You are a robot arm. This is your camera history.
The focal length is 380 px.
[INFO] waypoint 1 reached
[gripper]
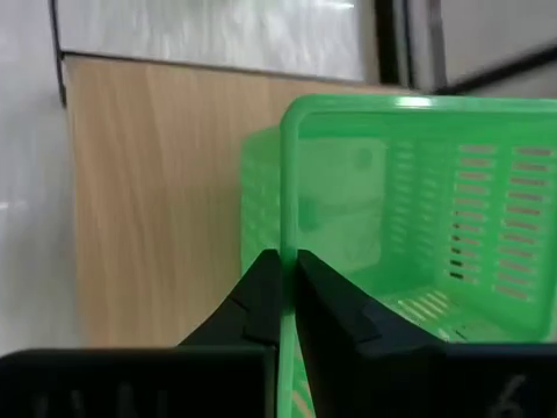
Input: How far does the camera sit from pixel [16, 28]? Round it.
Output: 0.17 m
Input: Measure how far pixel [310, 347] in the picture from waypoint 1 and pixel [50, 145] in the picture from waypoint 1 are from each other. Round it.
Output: 0.16 m
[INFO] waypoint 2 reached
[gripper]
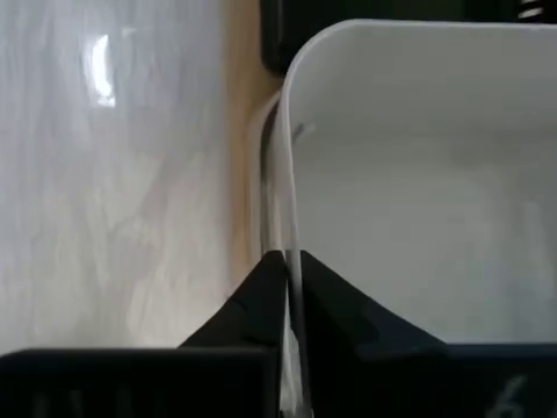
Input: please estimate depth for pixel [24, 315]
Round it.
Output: 0.27 m
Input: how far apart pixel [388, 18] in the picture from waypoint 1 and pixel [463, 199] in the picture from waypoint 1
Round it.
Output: 0.16 m
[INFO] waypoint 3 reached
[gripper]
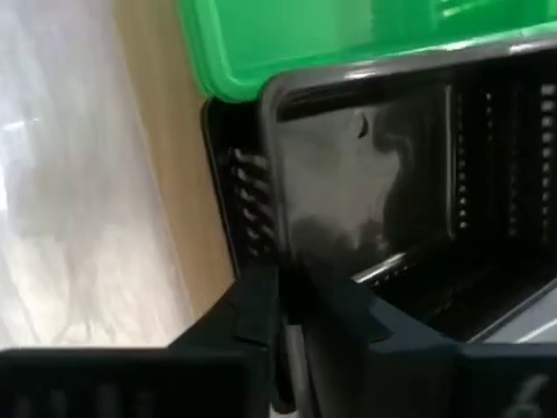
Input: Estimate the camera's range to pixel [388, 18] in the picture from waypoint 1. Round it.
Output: 0.28 m
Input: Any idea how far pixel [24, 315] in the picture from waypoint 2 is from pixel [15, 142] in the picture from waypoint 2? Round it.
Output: 0.13 m
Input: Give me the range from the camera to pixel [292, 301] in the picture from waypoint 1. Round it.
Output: 0.10 m
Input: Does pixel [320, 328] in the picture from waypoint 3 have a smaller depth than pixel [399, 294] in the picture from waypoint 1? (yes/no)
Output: yes
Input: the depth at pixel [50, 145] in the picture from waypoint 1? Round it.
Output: 0.18 m
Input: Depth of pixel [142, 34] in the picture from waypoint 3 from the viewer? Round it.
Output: 0.19 m
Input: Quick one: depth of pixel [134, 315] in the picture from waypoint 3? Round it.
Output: 0.21 m
